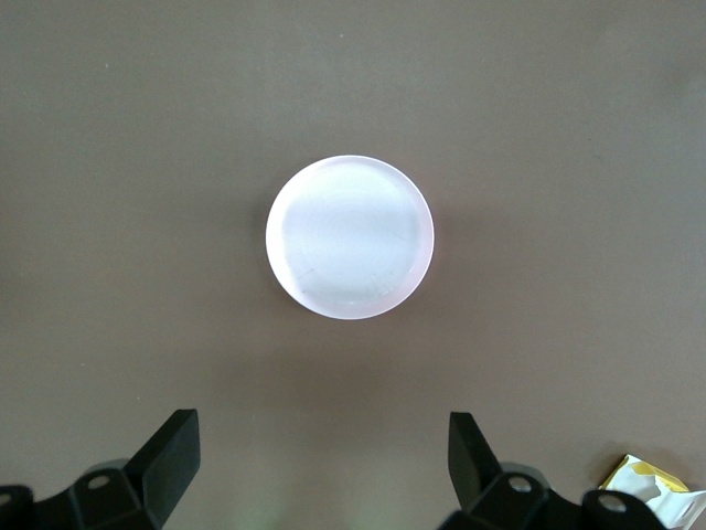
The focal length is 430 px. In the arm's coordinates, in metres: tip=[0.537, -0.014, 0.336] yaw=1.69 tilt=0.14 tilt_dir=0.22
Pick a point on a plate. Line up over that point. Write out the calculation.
Plate: pixel (349, 237)
Going straight down, the gripper lands at: (338, 245)
Gap right in the picture ≈ 0.011 m
Gap up in the picture ≈ 0.009 m
Picture right, in the arm's axes = (cos(yaw), sin(yaw)) = (cos(1.69), sin(1.69)) = (-0.119, 0.993)
Picture up, in the arm's axes = (-sin(yaw), cos(yaw)) = (-0.993, -0.119)
Move = gap right * picture right + gap up * picture up = 0.011 * (-0.119, 0.993) + 0.009 * (-0.993, -0.119) = (-0.010, 0.010) m
New position = tip + move = (0.537, -0.014) + (-0.010, 0.010) = (0.527, -0.004) m
Distance to move = sqrt((-0.010)^2 + 0.010^2) = 0.014 m
Lined up before moving (within 0.02 m)? 0.014 < 0.02, so yes
